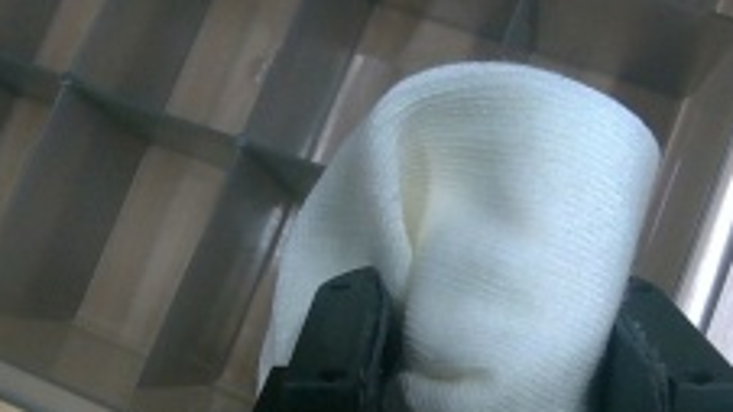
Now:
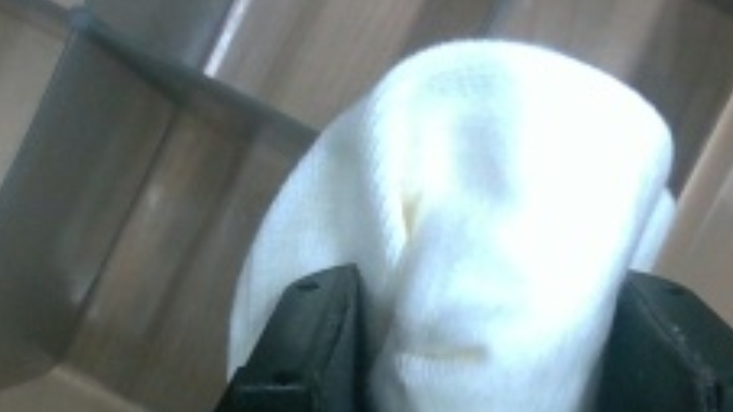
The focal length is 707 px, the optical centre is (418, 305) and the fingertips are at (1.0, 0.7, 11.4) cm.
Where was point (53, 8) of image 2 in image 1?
[221, 136]
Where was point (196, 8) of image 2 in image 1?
[303, 127]
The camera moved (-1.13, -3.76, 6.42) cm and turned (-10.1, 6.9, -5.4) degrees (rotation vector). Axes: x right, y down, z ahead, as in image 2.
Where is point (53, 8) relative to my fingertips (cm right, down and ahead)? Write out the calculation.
In image 1: (221, 136)
Lens distortion: small
Without the rotation = (221, 136) rotated by (10.1, -6.9, 5.4) degrees = (134, -38)
Shift in x = 134 - 53 = 81 px
Pixels from centre = 134 - 418 = -284 px
Depth = (focal length · move right - pixels from centre · move ahead) / shift = (707 · (-1.13) - (-284) · 6.42) / 81 = (-798.91 - (-1823.28)) / 81 = 1024.37 / 81 = 12.6 cm
Right of the camera = (x - centre x) · depth / focal length = (53 - 418) · 12.6 / 707 = -6.5 cm
Down from the camera = (y - centre y) · depth / focal length = (8 - 305) · 12.6 / 707 = -5.3 cm
Offset = (right, down, depth) - fingertips = (-6.5, -5.3, 12.6) - (1.0, 0.7, 11.4) = (-7.5, -6.0, 1.2) cm
Would closing now pinch that exact spot? no
